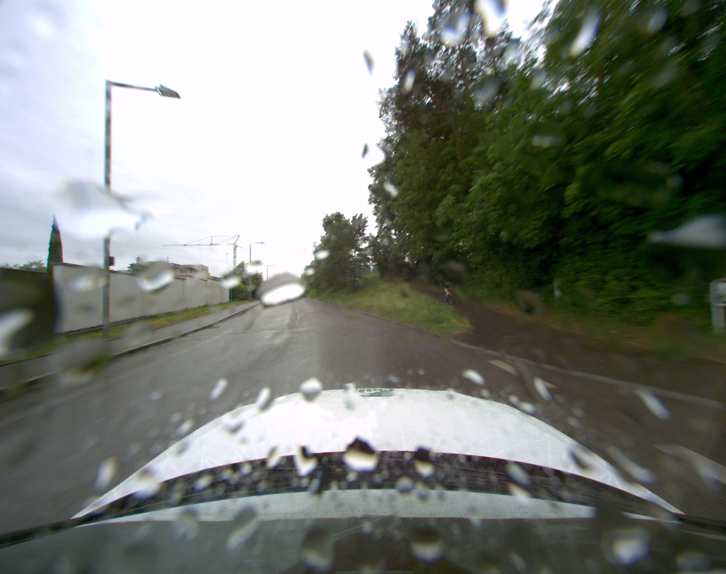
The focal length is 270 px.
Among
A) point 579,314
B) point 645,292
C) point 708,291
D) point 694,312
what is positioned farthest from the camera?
point 579,314

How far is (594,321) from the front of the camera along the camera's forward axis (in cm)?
706

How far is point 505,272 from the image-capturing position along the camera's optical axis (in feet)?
39.0

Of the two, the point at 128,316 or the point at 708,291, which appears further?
the point at 128,316

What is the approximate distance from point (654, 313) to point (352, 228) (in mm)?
27154

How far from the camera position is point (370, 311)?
14730 mm

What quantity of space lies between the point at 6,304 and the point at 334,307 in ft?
48.1

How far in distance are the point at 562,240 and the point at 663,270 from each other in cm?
240

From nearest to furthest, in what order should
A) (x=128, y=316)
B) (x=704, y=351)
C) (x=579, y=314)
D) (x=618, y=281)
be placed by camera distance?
(x=704, y=351), (x=618, y=281), (x=579, y=314), (x=128, y=316)

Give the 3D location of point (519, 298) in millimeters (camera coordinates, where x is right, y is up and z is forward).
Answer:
(6169, -549, 11100)

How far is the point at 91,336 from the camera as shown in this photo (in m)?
8.34

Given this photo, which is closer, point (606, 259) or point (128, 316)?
point (606, 259)

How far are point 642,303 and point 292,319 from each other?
1241cm

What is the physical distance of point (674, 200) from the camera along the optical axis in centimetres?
540

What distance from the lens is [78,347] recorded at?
23.8 ft

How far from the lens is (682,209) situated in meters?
4.94

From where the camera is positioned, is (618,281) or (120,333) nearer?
(618,281)

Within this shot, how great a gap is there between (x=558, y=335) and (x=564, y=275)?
10.6 feet

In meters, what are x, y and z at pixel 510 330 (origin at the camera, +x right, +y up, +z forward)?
(4.02, -1.25, 7.65)

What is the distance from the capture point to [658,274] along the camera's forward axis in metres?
6.00

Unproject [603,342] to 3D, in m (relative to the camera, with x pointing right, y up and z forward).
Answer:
(5.05, -1.21, 5.84)

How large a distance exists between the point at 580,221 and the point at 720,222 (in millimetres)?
2627

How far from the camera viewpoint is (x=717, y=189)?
4.90 metres
